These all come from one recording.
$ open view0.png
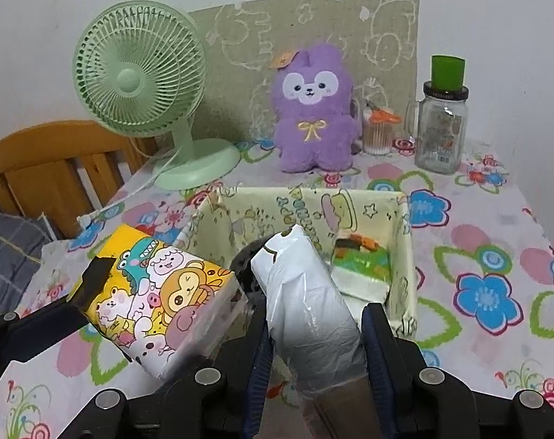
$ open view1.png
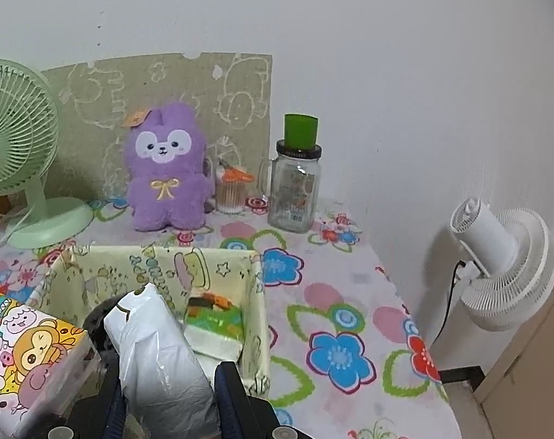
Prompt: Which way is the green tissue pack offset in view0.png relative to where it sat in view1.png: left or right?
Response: Right.

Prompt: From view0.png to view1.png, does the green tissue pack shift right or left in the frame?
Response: Left.

